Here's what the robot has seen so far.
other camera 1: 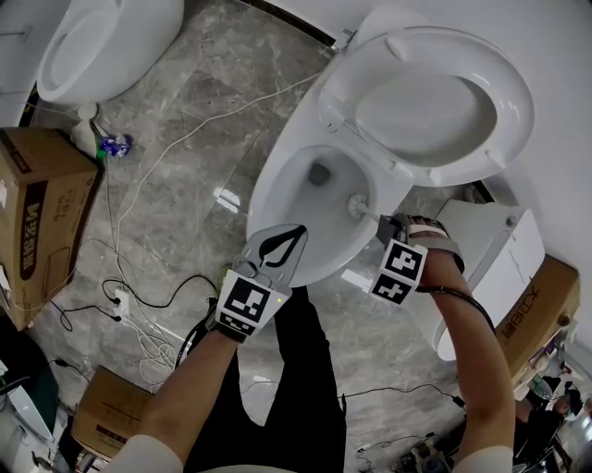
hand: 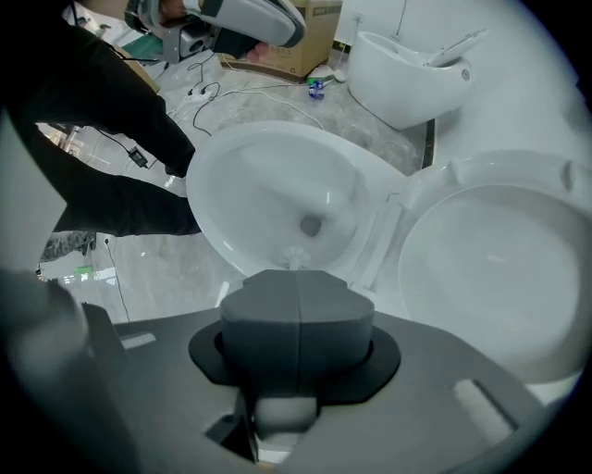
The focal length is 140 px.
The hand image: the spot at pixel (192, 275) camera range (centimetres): 65.6
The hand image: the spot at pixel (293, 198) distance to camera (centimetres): 43.3
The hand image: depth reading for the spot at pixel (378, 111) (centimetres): 61.9
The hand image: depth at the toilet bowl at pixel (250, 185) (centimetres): 35.7
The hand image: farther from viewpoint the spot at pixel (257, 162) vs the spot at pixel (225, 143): spot at pixel (257, 162)
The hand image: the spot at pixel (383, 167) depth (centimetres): 27.3
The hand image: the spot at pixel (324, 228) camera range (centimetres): 48.4
